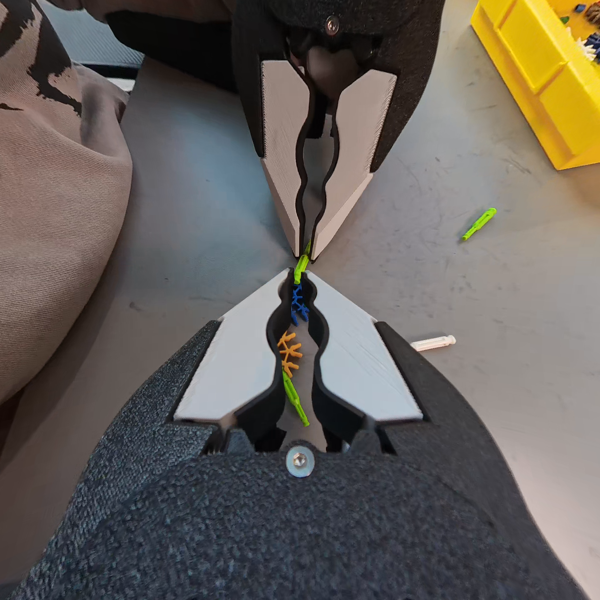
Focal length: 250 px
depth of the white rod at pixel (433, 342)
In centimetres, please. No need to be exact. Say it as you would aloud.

seventeen centimetres

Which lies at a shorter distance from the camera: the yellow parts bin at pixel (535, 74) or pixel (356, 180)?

pixel (356, 180)

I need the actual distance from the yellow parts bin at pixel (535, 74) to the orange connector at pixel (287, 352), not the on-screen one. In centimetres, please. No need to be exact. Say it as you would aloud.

twenty-nine centimetres

